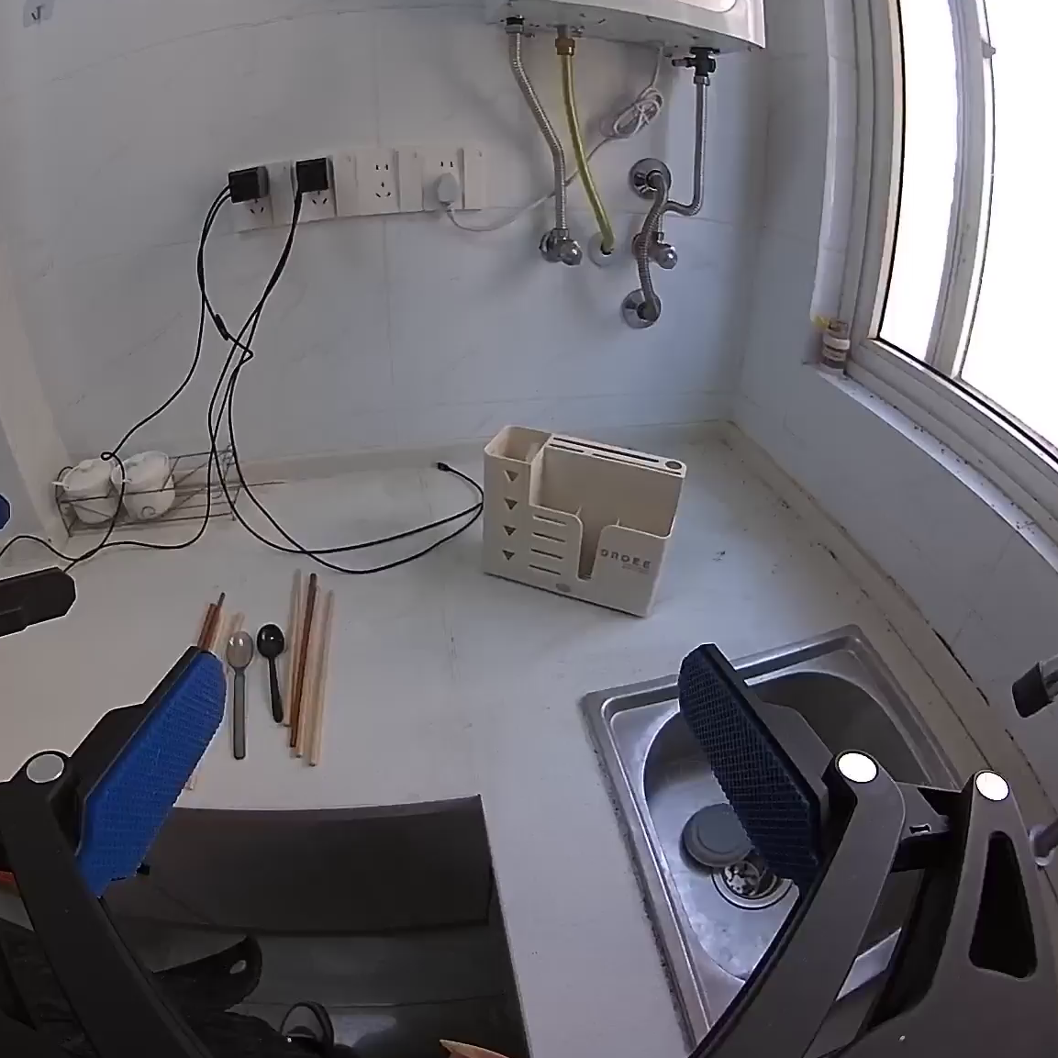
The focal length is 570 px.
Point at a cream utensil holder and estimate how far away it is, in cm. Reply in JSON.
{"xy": [579, 517], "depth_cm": 62.6}
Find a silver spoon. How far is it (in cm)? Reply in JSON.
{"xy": [237, 651], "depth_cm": 58.0}
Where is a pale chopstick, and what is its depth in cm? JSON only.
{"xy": [324, 651], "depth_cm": 59.2}
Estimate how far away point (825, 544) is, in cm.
69.3
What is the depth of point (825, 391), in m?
0.679
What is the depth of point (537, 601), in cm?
64.9
